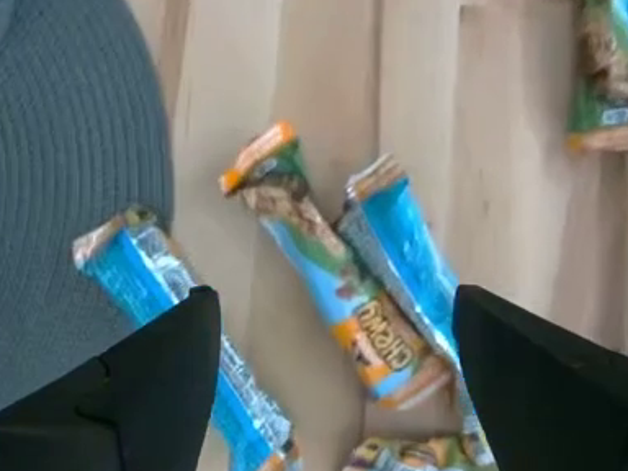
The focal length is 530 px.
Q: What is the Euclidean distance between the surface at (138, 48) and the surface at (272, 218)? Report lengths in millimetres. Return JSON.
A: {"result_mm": 104}
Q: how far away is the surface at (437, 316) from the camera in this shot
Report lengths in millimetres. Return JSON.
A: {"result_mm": 219}
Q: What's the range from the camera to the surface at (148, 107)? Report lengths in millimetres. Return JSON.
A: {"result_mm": 241}
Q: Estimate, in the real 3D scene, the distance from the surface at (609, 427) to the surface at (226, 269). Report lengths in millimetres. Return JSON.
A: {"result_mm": 189}
